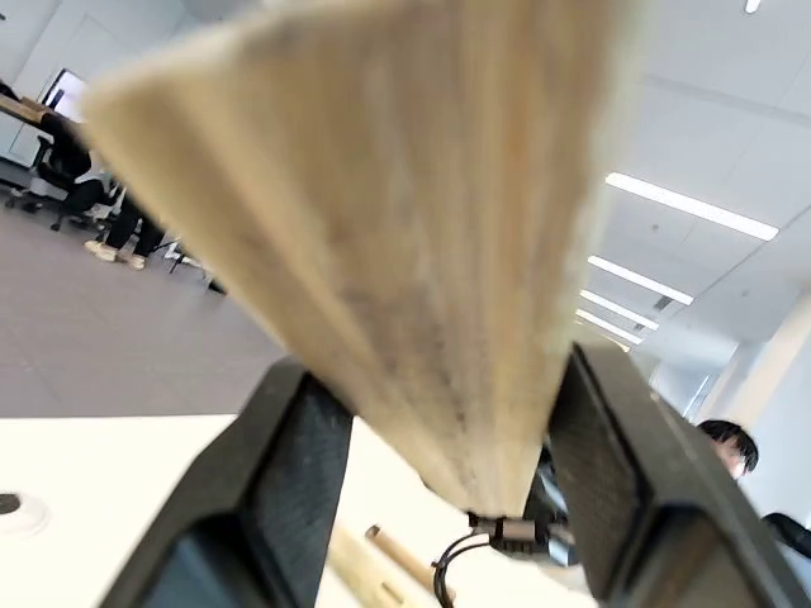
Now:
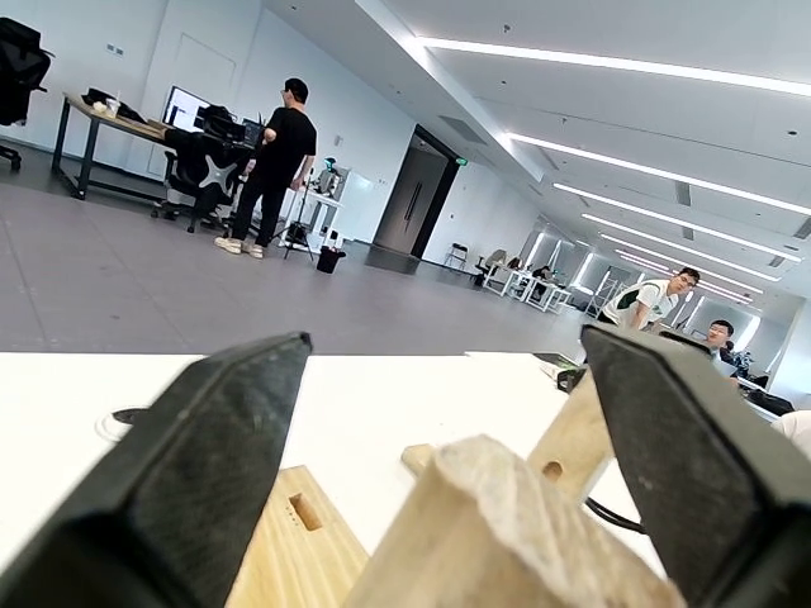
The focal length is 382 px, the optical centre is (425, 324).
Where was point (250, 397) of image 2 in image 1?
on the gripper
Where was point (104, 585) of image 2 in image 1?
on the gripper
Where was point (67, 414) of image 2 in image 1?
out of view
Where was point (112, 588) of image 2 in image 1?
on the gripper
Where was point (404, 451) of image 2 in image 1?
hidden
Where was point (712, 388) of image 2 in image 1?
on the gripper
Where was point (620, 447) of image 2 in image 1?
on the gripper
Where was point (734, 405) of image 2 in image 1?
on the gripper
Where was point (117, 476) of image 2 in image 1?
on the gripper
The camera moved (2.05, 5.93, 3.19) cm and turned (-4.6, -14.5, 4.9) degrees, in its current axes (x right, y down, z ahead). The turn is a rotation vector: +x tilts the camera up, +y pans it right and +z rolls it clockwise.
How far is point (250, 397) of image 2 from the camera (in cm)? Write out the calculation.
Same point in image 1: it moves with the camera, so can't triangulate
Depth ~ 7.1 cm
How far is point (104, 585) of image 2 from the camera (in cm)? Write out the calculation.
Same point in image 1: it moves with the camera, so can't triangulate
Depth ~ 4.9 cm
